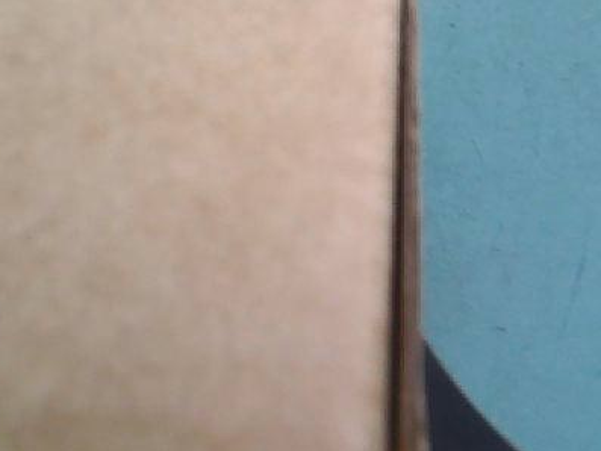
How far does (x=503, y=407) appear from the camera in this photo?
246mm

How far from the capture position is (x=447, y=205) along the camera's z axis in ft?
0.874

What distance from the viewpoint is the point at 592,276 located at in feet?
0.851

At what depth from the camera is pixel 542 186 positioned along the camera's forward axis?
0.269m

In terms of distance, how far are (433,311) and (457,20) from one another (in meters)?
0.117

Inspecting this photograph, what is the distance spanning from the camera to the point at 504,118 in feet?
0.908

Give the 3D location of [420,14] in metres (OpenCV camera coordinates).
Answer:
(0.047, -0.084, 0.289)

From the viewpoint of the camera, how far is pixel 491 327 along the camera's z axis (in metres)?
0.254

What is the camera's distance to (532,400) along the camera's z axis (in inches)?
9.73

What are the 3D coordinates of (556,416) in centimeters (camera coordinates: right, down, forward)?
(8.3, 6.1, 24.6)

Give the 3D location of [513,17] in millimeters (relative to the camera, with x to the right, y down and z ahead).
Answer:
(85, -83, 290)

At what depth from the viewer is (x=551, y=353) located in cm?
25.2

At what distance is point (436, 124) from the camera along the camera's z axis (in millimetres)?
275
